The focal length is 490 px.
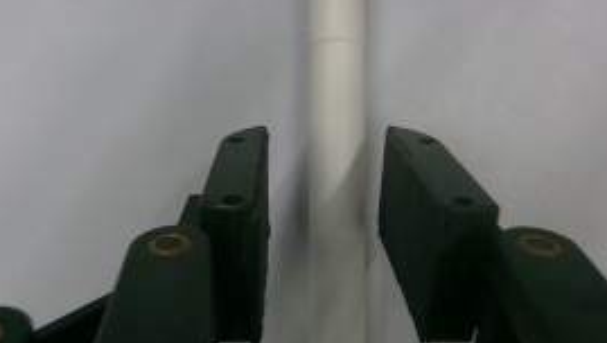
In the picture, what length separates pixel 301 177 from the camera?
0.12 metres

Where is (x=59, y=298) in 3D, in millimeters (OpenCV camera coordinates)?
(-64, 33, 125)

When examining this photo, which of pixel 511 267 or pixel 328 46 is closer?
pixel 511 267

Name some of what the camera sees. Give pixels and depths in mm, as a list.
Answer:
- white pen (337, 89): 102 mm

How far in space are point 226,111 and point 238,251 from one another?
58 mm

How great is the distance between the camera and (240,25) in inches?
4.92

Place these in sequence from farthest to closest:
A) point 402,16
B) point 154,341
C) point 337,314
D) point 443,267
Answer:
point 402,16, point 337,314, point 443,267, point 154,341

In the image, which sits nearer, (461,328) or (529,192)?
(461,328)

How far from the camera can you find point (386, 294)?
118 mm

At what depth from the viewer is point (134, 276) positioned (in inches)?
2.49

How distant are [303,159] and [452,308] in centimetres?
5.6

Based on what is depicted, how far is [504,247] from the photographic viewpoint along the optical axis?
0.238 feet

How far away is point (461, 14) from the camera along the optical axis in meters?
0.12

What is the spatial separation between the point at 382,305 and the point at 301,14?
7.5 centimetres

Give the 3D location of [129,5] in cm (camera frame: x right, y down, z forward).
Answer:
(-4.5, -4.3, 12.7)

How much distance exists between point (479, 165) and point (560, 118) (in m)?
0.02

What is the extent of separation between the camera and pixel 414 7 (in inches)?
4.80

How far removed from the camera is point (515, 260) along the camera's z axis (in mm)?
70
